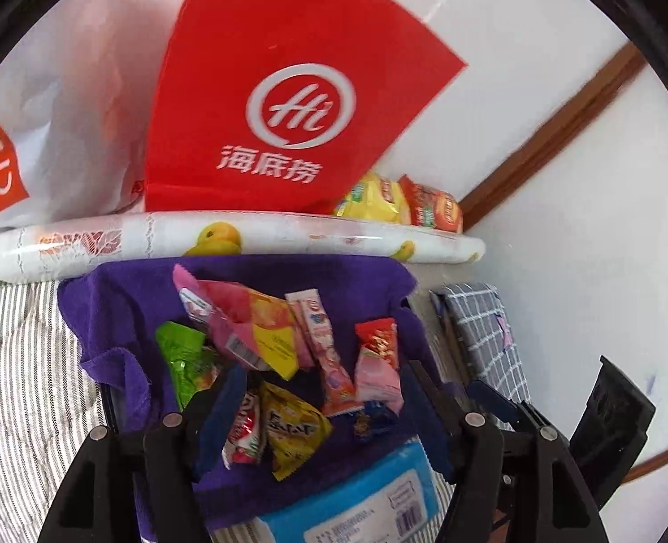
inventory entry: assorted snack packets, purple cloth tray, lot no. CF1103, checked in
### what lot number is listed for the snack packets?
CF1103

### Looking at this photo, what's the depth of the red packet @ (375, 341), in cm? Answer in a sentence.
The depth is 27.8 cm.

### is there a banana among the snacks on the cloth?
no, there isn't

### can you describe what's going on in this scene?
a bunch of colorful snack packets sit on a purple cloth, with black gripper fingers reaching in from the bottom. behind them there's a long white roll with yellow ducks on it, a big red bag with white writing and a couple more snack bags. a blue package lies at the front on a striped fabric.

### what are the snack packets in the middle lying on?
they're lying on a purple cloth.

